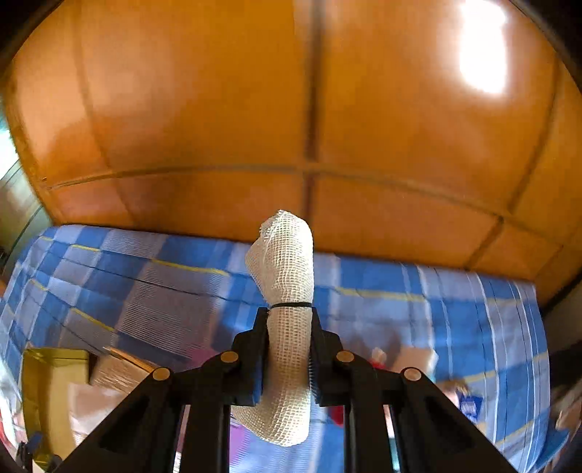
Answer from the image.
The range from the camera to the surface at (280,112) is 0.238 meters.
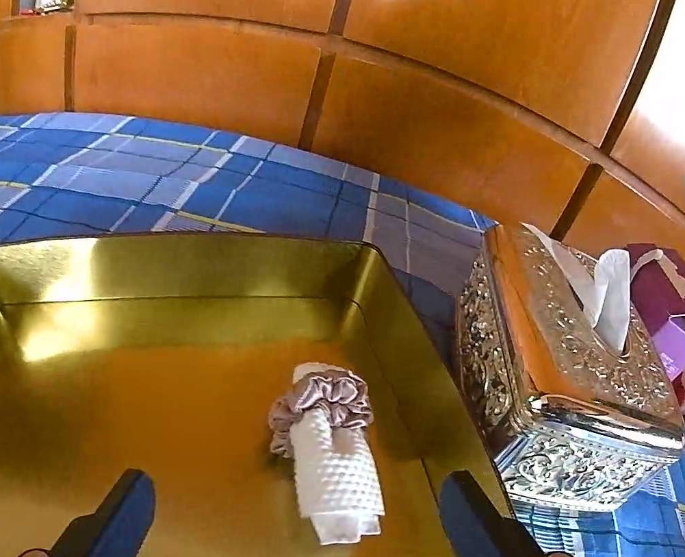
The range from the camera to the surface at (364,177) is 0.518 meters.
